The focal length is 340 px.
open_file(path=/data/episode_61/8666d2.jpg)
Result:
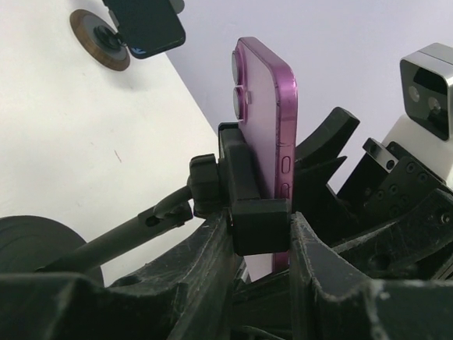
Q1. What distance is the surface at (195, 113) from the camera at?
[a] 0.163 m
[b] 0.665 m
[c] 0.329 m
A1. [b] 0.665 m

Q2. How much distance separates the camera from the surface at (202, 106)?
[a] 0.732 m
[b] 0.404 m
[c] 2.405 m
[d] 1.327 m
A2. [a] 0.732 m

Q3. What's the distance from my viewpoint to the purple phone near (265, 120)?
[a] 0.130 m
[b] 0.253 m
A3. [a] 0.130 m

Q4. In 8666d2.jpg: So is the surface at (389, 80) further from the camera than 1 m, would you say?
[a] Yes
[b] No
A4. [b] No

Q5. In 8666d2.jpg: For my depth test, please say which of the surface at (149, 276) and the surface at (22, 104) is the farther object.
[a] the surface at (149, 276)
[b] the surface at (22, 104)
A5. [b] the surface at (22, 104)

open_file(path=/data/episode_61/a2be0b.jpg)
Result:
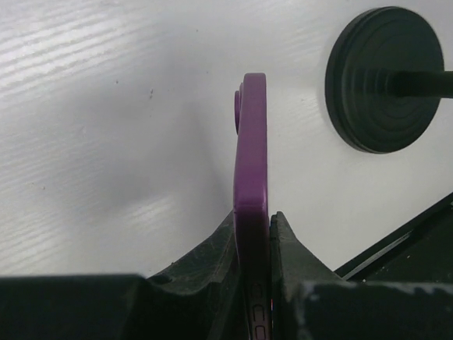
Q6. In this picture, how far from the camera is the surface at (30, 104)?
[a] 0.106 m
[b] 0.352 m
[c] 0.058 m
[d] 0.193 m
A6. [d] 0.193 m

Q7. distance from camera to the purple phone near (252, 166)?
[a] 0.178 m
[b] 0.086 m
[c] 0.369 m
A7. [b] 0.086 m

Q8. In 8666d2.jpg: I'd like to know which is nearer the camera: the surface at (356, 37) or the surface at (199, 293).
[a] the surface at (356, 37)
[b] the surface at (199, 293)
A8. [b] the surface at (199, 293)

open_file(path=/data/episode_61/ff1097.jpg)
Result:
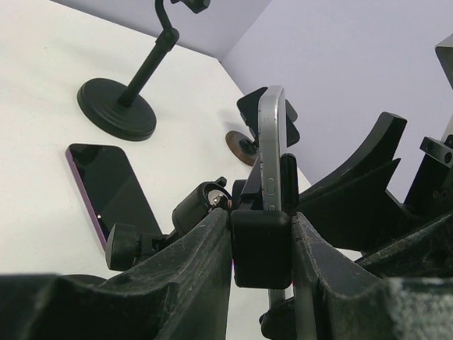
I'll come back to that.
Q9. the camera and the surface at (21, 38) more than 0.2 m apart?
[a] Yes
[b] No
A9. [a] Yes

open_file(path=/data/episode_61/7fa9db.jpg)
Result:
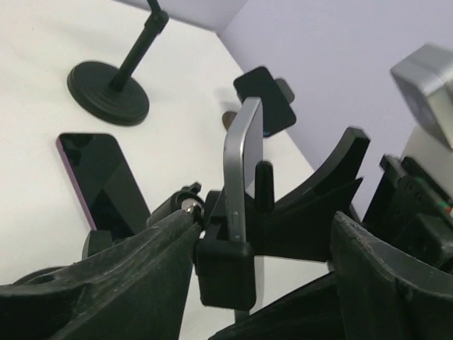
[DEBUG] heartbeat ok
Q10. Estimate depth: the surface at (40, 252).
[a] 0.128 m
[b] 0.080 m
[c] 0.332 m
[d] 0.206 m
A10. [c] 0.332 m

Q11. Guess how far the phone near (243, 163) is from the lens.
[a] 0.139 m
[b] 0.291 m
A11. [a] 0.139 m

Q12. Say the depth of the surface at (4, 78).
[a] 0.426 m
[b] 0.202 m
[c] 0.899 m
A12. [a] 0.426 m

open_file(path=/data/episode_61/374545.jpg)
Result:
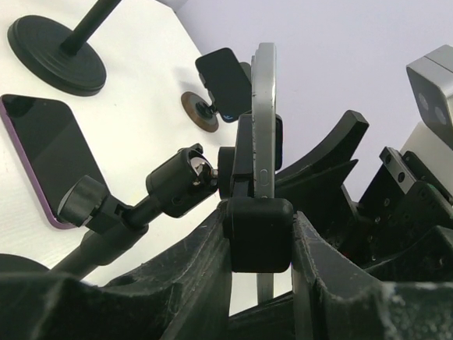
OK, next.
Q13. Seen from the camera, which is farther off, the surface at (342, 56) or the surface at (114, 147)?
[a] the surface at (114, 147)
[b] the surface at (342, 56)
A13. [b] the surface at (342, 56)

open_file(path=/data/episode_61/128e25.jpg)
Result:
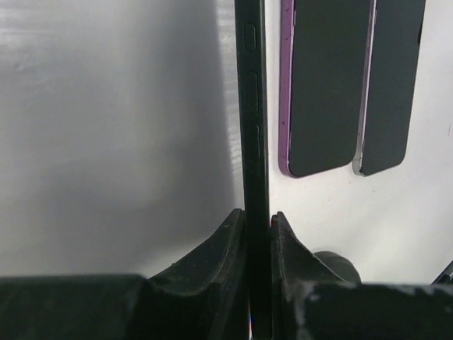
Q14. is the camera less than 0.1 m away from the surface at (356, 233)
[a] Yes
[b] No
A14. [b] No

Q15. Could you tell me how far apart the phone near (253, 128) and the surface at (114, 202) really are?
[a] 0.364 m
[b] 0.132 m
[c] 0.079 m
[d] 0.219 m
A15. [c] 0.079 m

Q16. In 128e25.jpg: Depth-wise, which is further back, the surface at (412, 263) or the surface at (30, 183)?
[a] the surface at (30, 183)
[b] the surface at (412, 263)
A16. [b] the surface at (412, 263)

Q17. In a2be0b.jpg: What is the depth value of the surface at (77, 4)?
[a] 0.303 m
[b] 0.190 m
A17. [b] 0.190 m

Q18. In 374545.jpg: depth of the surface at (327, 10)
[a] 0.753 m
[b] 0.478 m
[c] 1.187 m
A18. [a] 0.753 m

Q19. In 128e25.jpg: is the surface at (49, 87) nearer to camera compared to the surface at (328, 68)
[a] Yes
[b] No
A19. [a] Yes

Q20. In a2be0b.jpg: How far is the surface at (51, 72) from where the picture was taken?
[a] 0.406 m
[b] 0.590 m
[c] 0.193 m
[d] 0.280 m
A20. [c] 0.193 m

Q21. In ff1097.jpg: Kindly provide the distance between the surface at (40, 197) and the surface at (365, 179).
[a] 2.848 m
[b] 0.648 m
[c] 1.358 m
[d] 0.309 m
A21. [d] 0.309 m

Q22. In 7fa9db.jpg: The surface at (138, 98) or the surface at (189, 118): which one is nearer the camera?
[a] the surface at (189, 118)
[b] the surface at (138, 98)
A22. [b] the surface at (138, 98)

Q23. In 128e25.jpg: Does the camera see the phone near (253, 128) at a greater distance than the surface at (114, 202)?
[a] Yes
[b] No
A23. [b] No

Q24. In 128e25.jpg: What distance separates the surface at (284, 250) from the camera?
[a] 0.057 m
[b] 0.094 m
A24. [b] 0.094 m

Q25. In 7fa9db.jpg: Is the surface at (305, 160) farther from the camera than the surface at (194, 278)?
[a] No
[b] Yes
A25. [b] Yes

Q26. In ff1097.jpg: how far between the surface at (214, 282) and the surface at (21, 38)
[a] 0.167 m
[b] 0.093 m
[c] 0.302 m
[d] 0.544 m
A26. [d] 0.544 m

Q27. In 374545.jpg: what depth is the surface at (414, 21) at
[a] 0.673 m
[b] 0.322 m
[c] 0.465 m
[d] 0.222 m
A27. [a] 0.673 m

